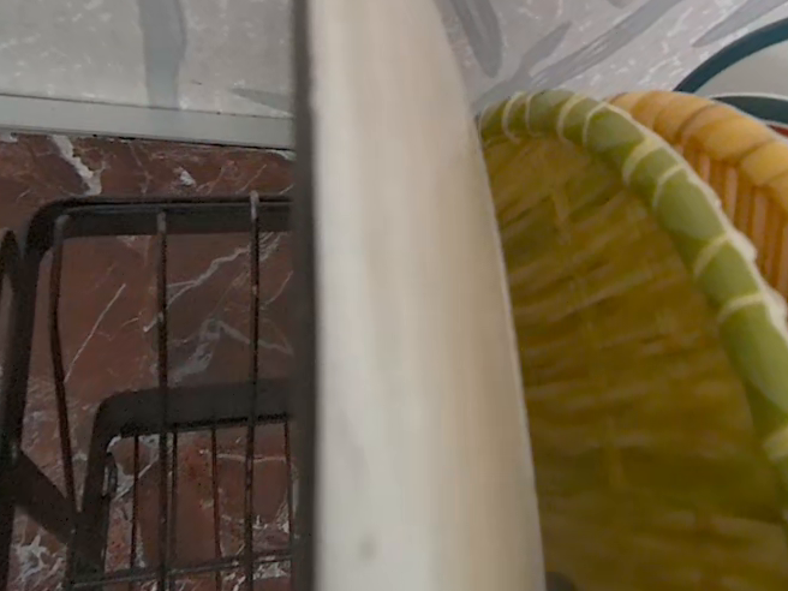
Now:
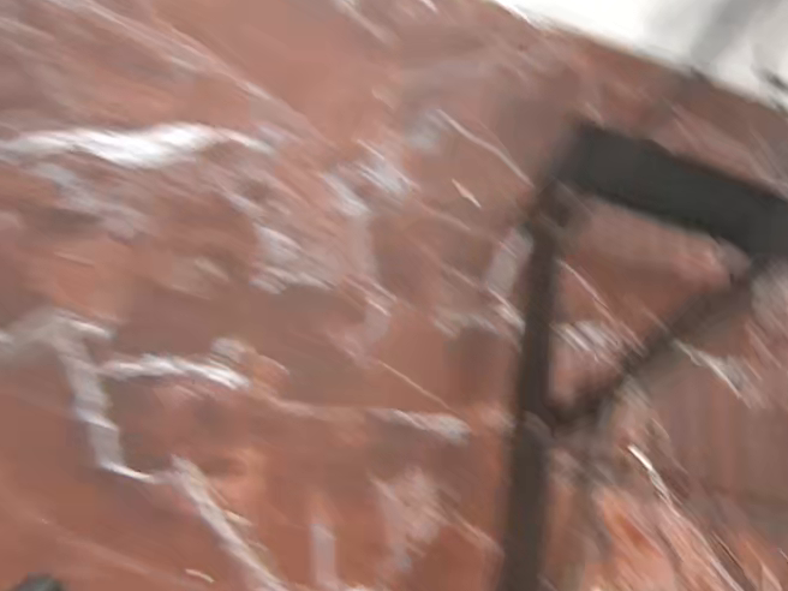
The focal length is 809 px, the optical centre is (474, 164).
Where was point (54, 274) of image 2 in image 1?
out of view
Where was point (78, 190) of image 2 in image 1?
out of view
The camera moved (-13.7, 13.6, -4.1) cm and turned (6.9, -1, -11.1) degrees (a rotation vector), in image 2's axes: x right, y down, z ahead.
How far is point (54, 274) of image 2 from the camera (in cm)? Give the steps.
Same point in image 1: out of view, so can't triangulate
Depth by eye ≈ 35.1 cm
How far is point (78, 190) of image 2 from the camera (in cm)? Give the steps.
Same point in image 1: out of view, so can't triangulate
Depth by eye ≈ 37.4 cm
